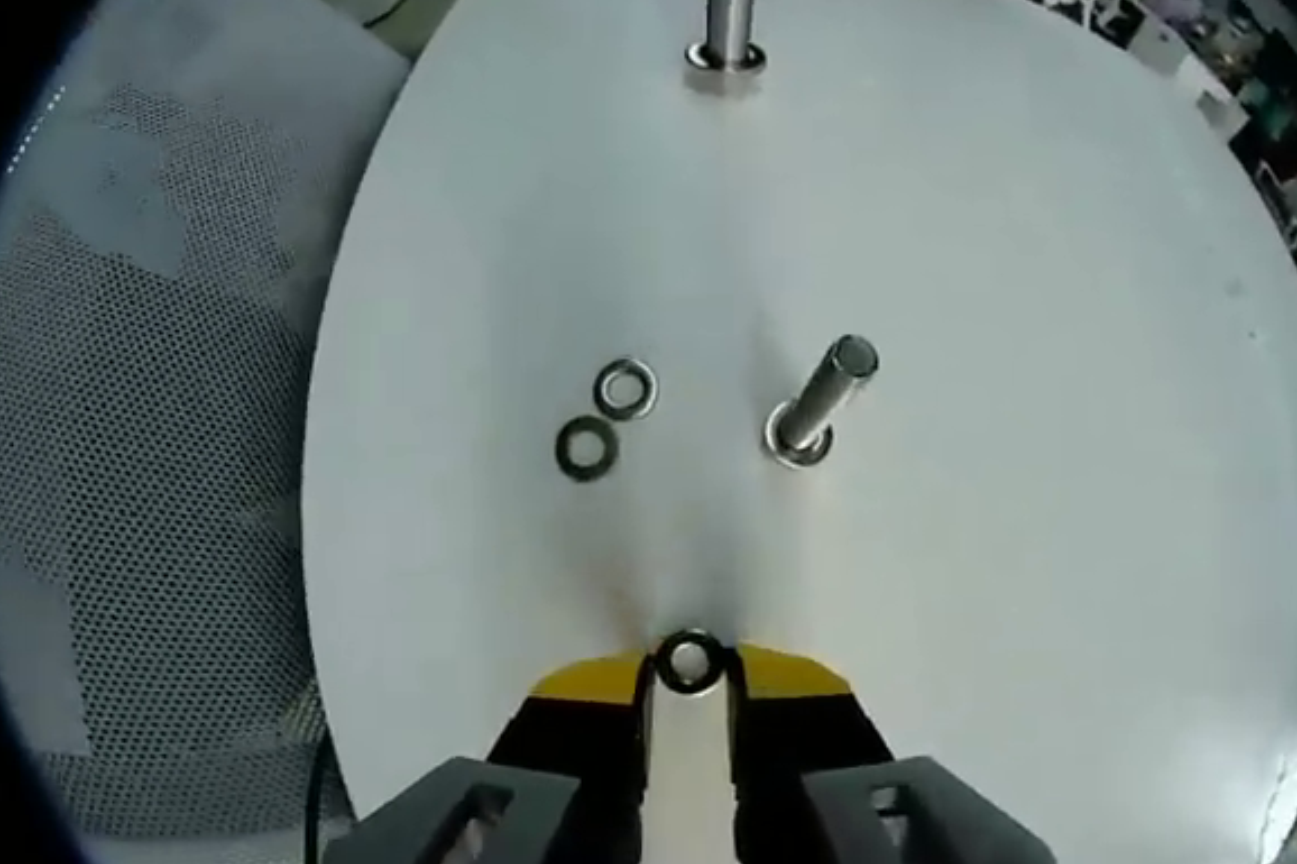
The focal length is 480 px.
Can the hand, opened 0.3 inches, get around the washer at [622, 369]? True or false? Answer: false
